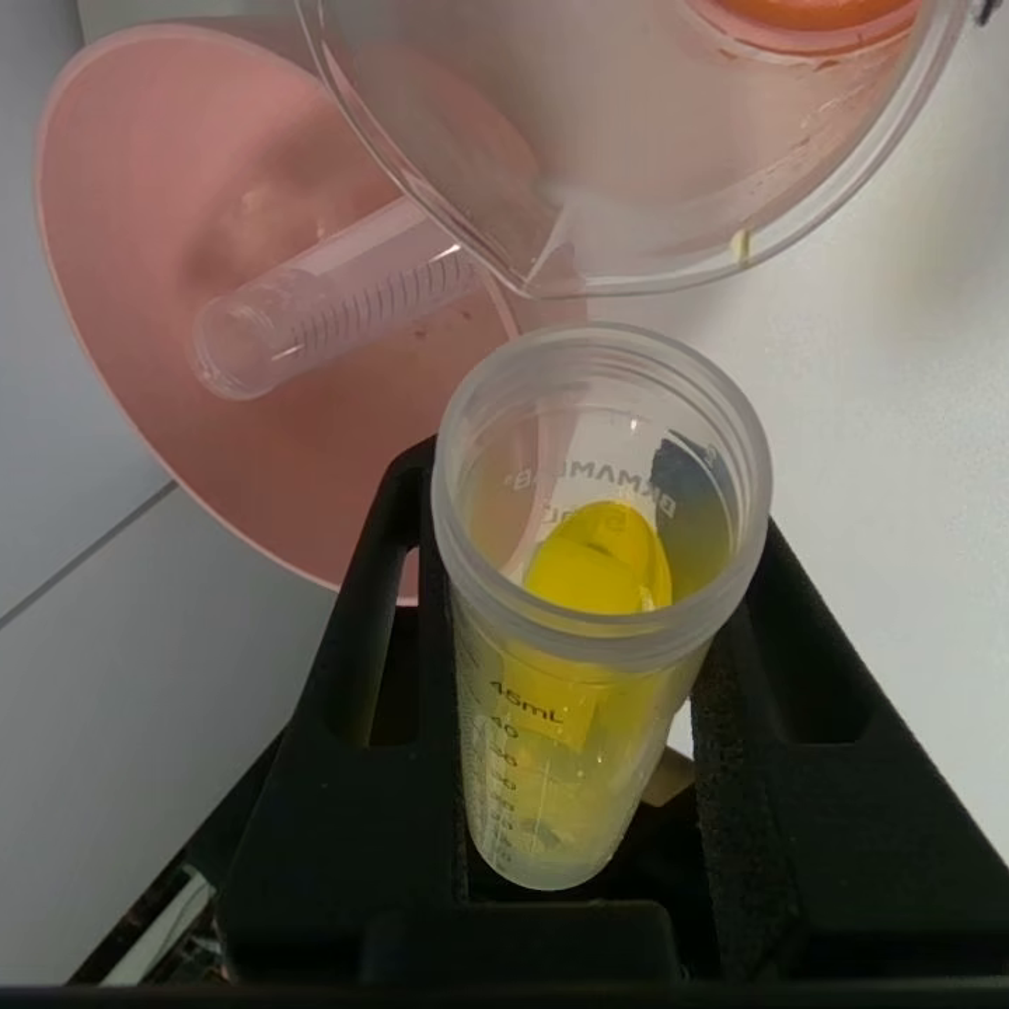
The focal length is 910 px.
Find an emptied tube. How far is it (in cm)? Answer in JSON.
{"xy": [387, 271], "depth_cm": 23.9}
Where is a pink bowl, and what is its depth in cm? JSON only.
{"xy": [206, 170], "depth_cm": 24.9}
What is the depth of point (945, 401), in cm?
21.7
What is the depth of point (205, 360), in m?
0.259
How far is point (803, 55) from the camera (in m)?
0.185
